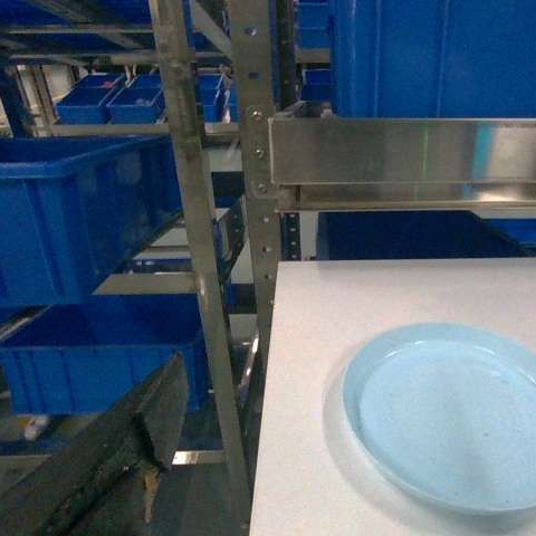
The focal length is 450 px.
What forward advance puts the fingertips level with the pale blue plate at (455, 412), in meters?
0.175 m
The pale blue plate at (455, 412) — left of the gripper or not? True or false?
false
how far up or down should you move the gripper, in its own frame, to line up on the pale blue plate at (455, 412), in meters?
0.202 m down
